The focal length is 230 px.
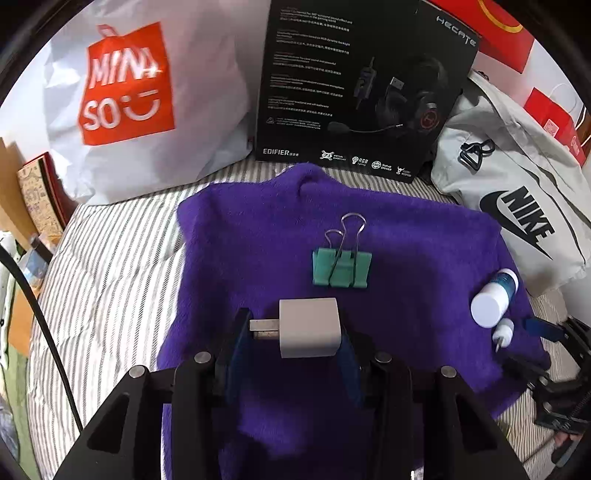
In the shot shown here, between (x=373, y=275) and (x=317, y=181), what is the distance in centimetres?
8.9

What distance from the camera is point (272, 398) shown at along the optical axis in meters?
0.12

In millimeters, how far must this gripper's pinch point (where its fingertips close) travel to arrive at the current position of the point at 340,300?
45

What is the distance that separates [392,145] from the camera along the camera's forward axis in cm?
22.0

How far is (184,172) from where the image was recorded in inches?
7.31

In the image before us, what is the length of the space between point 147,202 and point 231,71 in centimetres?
14.9

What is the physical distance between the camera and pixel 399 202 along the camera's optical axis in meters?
0.18

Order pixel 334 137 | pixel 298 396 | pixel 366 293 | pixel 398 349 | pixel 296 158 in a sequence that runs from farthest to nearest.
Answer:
pixel 296 158 → pixel 334 137 → pixel 366 293 → pixel 398 349 → pixel 298 396

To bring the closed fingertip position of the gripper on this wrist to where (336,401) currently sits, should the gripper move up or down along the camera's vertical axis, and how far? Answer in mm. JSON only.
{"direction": "down", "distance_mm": 57}

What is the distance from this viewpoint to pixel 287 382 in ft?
0.41

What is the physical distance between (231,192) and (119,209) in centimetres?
13.8

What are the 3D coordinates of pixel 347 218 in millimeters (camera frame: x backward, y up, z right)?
(-187, 32, 47)

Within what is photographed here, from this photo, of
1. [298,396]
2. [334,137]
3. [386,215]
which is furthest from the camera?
[334,137]

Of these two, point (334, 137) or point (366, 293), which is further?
point (334, 137)

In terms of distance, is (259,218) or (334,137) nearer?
(259,218)

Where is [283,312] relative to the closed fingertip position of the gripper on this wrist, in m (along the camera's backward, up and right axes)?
(0.028, 0.009, -0.004)

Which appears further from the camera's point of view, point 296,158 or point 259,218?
point 296,158

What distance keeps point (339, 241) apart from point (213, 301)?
0.11m

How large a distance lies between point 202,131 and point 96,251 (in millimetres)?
148

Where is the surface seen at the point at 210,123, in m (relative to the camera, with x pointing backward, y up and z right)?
(-0.159, 0.113, -0.069)

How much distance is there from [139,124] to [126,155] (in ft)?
0.11

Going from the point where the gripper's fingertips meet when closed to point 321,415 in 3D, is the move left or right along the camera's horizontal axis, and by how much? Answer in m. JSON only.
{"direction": "right", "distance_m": 0.019}

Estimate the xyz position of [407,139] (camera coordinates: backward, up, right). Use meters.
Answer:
(-0.210, 0.134, 0.132)

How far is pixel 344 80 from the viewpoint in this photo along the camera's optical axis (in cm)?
16.0

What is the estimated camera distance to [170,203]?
0.20 meters

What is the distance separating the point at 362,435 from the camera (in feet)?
0.36

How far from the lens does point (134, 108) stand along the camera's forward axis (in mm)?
98
